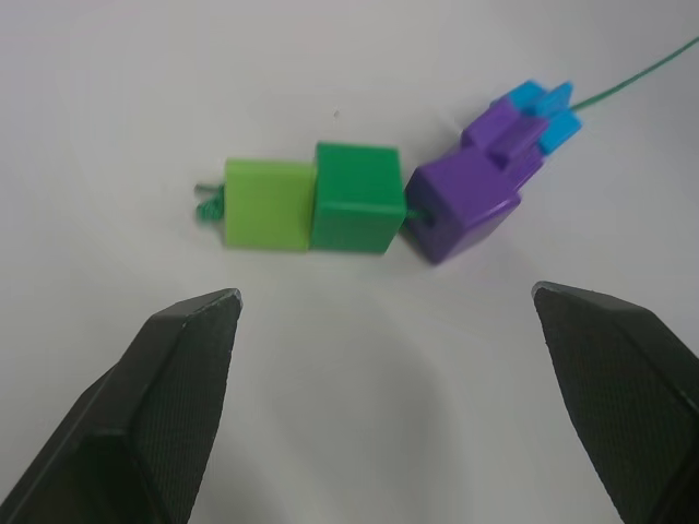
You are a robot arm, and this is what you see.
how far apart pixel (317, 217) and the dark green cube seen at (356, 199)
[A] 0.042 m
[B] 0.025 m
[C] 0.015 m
[C] 0.015 m
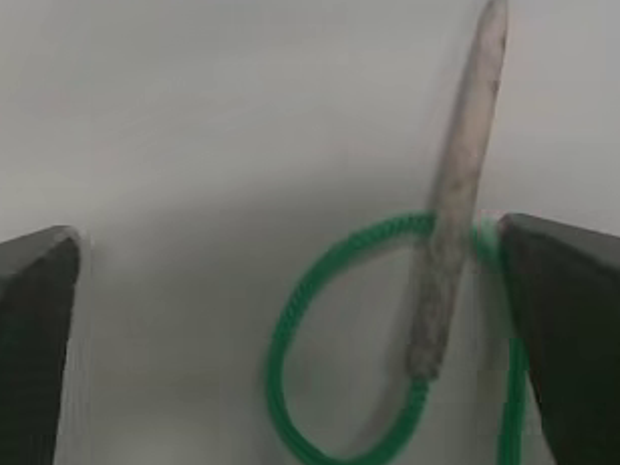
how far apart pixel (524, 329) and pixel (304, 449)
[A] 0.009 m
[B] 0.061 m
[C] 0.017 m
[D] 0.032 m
[D] 0.032 m
